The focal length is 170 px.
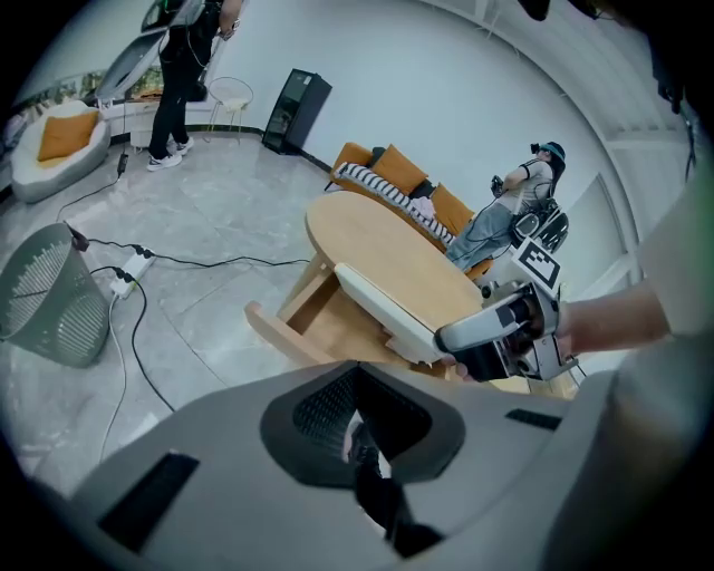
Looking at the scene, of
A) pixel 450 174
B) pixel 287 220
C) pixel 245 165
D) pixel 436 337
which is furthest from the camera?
pixel 450 174

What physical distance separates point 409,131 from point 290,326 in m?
2.146

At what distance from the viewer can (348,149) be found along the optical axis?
1.235 metres

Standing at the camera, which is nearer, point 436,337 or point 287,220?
point 436,337

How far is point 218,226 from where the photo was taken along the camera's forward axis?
26.67 inches

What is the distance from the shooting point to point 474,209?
5.131 ft

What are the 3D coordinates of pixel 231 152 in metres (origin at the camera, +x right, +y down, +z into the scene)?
(-1.225, -1.295, 1.186)

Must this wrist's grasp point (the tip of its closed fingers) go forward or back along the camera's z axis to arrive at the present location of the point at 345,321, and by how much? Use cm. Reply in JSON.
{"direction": "forward", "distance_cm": 22.6}

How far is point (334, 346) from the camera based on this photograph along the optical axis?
295mm

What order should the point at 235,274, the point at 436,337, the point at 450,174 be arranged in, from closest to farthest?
the point at 436,337, the point at 235,274, the point at 450,174

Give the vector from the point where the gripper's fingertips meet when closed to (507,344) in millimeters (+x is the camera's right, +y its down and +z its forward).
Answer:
(178, 22, 50)

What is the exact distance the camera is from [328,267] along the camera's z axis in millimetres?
306

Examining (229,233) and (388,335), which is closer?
(388,335)

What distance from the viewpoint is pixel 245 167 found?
3.693 feet

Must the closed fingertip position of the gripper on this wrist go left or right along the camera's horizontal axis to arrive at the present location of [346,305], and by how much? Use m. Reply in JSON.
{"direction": "left", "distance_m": 0.028}

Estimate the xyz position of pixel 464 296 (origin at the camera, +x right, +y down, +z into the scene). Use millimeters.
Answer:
(364, 44, 507)

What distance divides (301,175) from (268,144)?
0.807 metres

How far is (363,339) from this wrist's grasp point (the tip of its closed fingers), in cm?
22.8

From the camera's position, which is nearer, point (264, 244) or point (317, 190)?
point (264, 244)

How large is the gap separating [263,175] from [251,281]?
111.4 centimetres

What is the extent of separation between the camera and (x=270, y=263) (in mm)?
726

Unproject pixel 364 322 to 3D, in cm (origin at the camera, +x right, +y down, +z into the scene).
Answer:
(1.8, 8.6, 35.5)

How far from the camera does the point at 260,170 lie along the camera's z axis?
122.2 cm

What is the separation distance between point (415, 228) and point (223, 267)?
136.6cm

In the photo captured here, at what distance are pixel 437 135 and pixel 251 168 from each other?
1.840m

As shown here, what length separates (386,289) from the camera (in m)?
0.299

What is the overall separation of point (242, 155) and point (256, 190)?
763mm
